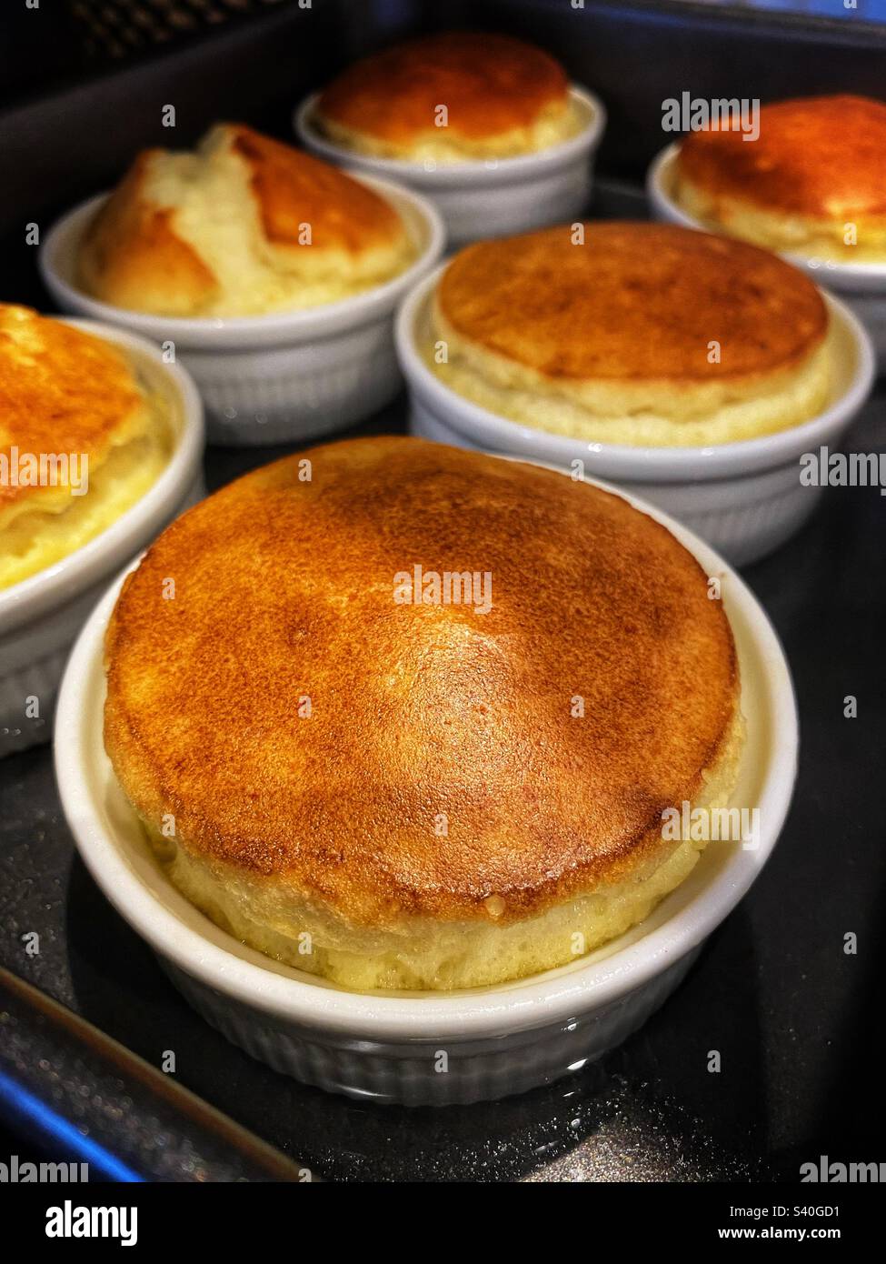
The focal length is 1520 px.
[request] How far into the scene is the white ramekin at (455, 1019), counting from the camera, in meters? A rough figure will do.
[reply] The depth is 0.17 m.
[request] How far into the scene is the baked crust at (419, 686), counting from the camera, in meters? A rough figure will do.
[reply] The depth is 0.18 m.
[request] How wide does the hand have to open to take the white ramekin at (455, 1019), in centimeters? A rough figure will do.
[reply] The white ramekin at (455, 1019): about 8 cm.
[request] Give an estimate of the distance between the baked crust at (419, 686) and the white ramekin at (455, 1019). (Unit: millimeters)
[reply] Around 39 mm, point to point.
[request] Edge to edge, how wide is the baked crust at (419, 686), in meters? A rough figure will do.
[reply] 0.08 m, roughly.
